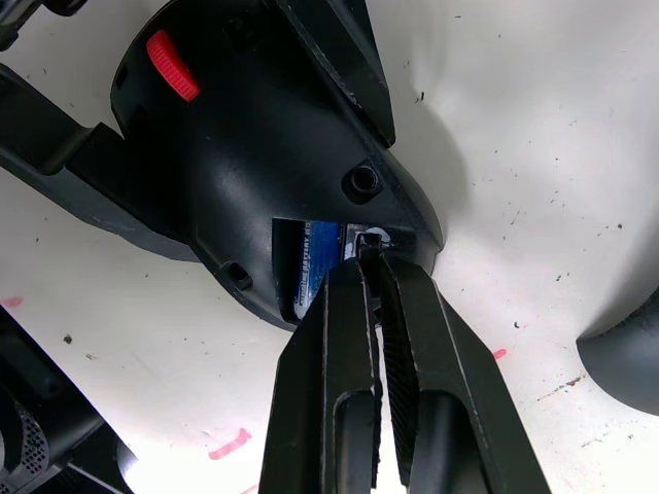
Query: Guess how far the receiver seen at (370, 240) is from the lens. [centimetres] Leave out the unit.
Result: 10.4
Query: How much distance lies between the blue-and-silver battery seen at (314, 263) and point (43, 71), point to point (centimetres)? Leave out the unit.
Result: 10.3
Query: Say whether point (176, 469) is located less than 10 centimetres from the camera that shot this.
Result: No
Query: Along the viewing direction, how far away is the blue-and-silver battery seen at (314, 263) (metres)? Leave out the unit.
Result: 0.108
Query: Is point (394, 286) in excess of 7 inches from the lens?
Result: No
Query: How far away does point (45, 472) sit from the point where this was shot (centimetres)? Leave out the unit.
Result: 26.8
